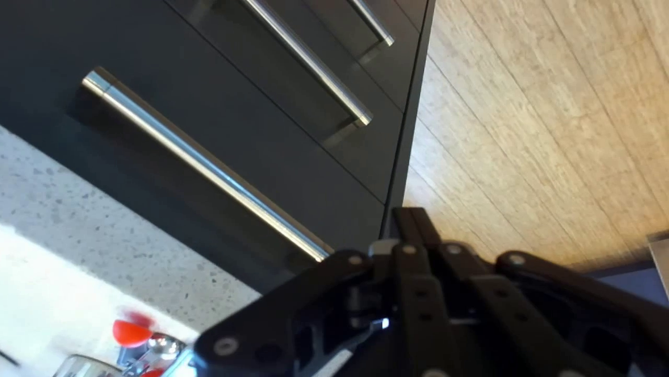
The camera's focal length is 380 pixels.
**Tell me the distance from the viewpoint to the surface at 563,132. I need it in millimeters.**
roughly 996 millimeters

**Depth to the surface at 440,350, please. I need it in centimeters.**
roughly 7.5 centimeters

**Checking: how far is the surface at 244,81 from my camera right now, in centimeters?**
roughly 30.5 centimeters

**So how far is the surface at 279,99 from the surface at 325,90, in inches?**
roughly 2.5 inches

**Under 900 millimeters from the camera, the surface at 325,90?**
yes

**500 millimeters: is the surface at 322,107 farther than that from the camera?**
no

